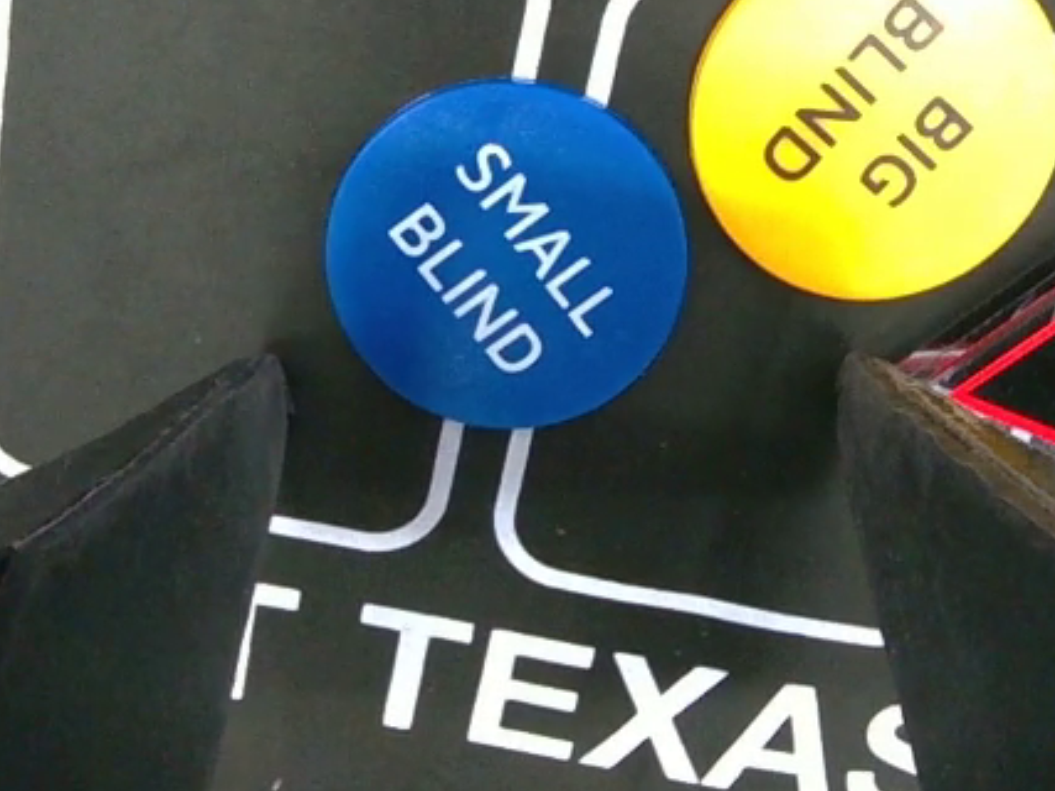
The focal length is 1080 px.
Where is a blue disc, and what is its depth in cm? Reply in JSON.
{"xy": [507, 226], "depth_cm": 14.1}
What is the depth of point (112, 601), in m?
0.089
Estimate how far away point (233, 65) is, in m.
0.141
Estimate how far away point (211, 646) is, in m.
0.114
